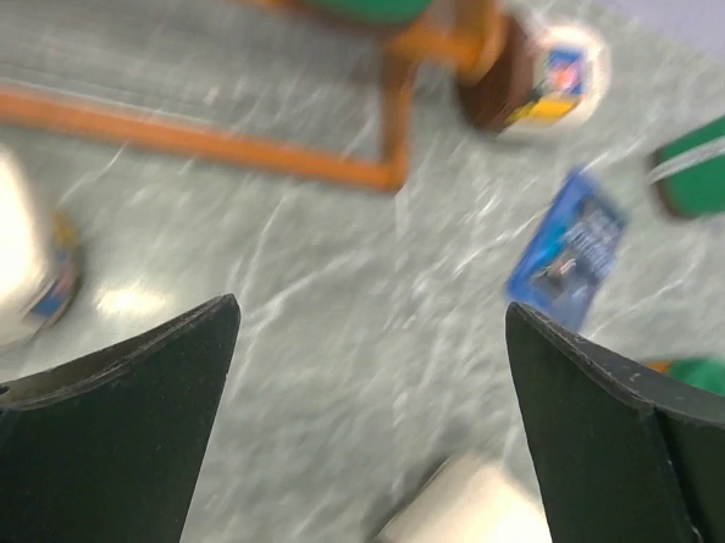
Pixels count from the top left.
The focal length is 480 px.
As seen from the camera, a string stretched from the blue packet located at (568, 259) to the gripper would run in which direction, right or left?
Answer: Left
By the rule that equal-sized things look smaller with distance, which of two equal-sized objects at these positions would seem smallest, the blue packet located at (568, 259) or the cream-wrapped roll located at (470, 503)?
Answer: The blue packet
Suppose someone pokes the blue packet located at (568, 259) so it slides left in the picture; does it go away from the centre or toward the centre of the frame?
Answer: Toward the centre
